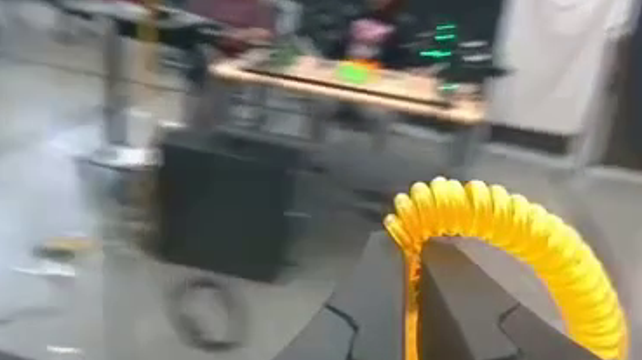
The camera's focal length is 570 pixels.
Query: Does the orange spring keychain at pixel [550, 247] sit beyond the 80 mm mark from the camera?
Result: Yes
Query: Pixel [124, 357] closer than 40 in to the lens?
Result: No
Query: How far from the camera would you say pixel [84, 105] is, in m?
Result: Close to 4.534 m.
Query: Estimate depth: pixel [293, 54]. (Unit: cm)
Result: That's 289.7 cm.
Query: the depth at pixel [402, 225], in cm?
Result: Close to 10.2 cm.
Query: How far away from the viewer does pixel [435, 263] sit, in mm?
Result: 88 mm, roughly.
